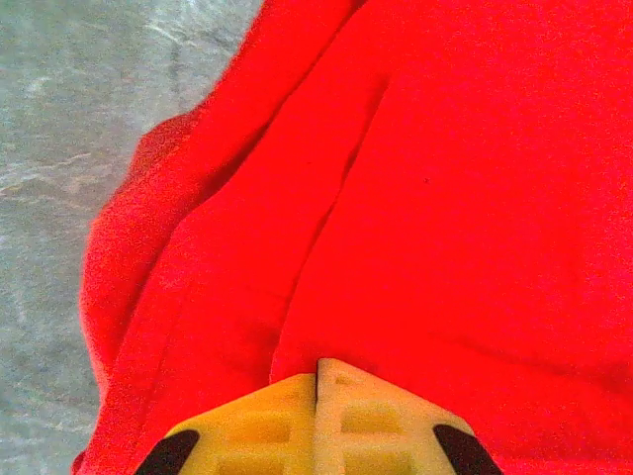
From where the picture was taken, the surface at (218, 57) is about 9 centimeters away.
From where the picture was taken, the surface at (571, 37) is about 9 centimeters away.
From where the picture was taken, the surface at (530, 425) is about 11 centimeters away.
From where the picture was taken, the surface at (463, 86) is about 9 centimeters away.
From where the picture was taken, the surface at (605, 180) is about 10 centimeters away.
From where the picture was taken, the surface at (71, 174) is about 10 centimeters away.
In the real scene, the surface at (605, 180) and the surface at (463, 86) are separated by 5 centimeters, point to point.
